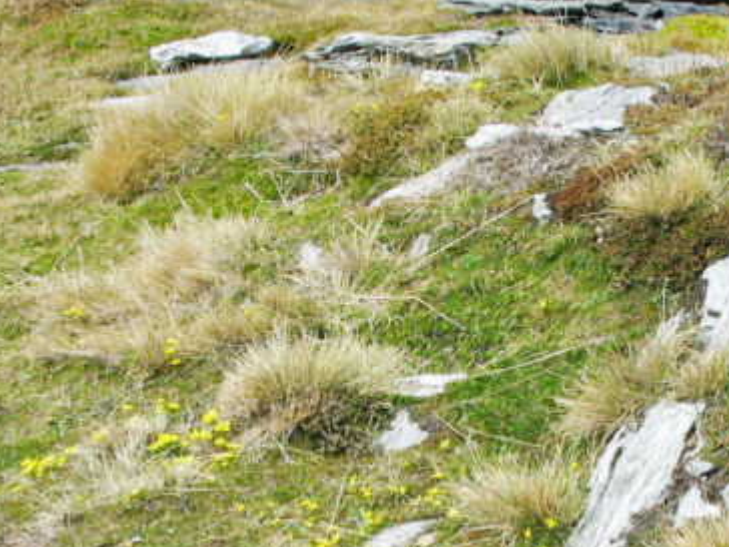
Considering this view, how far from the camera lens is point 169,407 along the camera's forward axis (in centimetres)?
464

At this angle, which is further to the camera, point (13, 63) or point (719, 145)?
point (13, 63)

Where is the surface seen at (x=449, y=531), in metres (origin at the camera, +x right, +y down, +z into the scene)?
(0.26, 0.79, 3.69)

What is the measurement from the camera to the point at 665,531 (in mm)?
3203

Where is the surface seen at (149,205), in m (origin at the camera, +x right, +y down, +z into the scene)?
(-1.17, -0.37, 6.54)

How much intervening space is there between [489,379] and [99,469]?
145cm

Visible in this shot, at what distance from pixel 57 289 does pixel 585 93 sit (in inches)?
117

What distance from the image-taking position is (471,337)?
15.7 feet

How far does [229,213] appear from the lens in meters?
6.15

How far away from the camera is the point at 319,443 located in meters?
4.35

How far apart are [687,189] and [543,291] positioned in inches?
28.0

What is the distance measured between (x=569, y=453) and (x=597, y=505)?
39 cm

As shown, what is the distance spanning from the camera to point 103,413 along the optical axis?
475cm

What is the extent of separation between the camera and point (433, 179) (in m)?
5.93

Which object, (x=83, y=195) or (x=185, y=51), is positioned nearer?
(x=83, y=195)

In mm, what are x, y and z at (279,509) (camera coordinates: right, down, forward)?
(-275, 768, 3945)

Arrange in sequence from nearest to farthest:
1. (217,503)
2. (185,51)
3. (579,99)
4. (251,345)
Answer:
1. (217,503)
2. (251,345)
3. (579,99)
4. (185,51)

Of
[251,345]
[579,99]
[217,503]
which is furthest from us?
[579,99]

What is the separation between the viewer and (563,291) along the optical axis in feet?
15.8

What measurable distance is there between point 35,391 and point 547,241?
2221 mm

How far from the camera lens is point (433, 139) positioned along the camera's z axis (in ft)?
20.7

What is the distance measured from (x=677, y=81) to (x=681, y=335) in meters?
2.78

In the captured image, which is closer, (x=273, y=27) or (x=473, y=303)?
(x=473, y=303)
